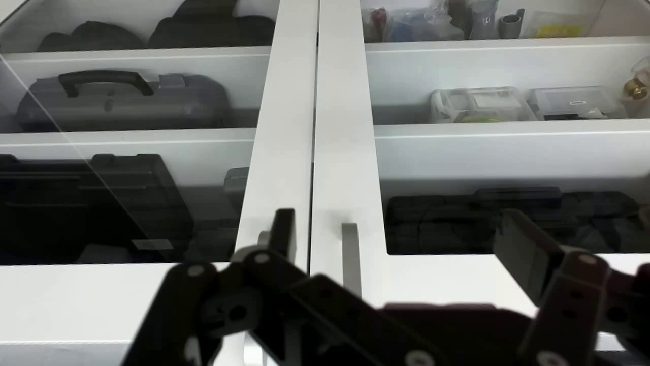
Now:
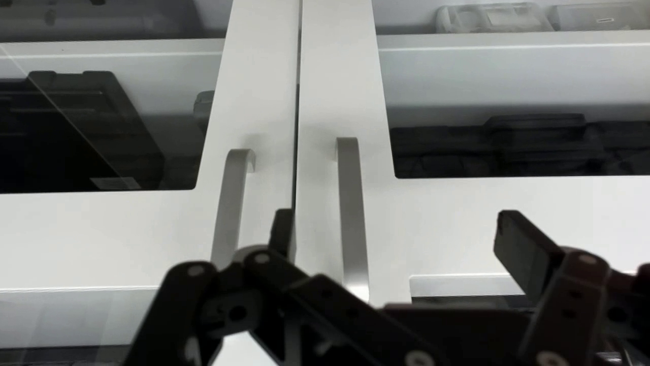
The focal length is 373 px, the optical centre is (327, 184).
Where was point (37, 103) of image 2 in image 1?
[99, 180]
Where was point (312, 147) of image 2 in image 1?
[322, 228]
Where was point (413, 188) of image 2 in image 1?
[402, 263]
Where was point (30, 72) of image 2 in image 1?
[94, 155]
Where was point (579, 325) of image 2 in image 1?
on the gripper
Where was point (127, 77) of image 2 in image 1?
[171, 157]
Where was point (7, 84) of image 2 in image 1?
[76, 165]
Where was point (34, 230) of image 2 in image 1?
[111, 293]
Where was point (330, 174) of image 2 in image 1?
[337, 251]
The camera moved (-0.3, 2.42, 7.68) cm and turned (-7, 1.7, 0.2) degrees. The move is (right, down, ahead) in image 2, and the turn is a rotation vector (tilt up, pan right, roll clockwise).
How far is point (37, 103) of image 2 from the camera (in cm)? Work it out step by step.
In image 1: (99, 180)
Lens distortion: small
Corrected for the turn = (99, 180) rotated by (7, -1.7, -0.2) degrees = (81, 134)
Disparity in x = 81 - 37 = 44 px
Pixels from centre = 81 - 327 = -246 px
Depth = (focal length * move right - pixels from centre * move ahead) / disparity = (373 * (-0.3) - (-246) * 7.68) / 44 = (-111.9 - (-1889.28)) / 44 = 1777.38 / 44 = 40.4 cm
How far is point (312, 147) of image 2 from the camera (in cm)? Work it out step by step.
In image 1: (322, 228)
Lens distortion: small
Corrected for the turn = (322, 228) rotated by (7, -1.7, -0.2) degrees = (311, 182)
Disparity in y = 182 - 147 = 35 px
Pixels from centre = 182 - 184 = -2 px
Depth = (focal length * move down - pixels from centre * move ahead) / disparity = (373 * 2.42 - (-2) * 7.68) / 35 = (902.66 - (-15.36)) / 35 = 918.02 / 35 = 26.2 cm
